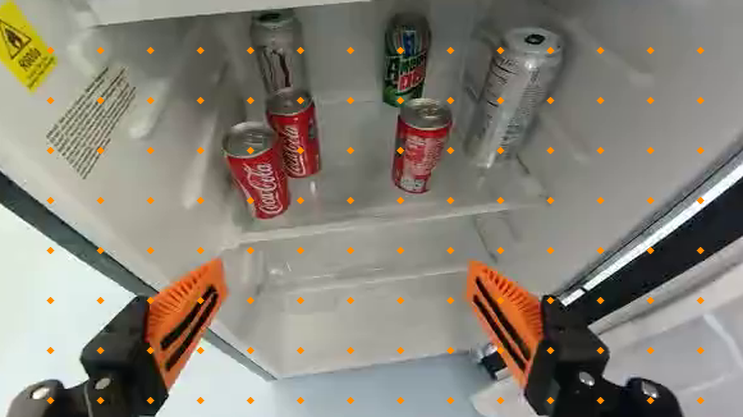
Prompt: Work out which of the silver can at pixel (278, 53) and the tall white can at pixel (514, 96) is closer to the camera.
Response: The tall white can

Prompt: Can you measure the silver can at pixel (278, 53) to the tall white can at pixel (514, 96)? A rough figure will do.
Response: 28cm

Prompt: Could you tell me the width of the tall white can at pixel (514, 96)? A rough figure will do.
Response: 6cm

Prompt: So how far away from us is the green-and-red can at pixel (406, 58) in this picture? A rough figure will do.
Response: 43cm

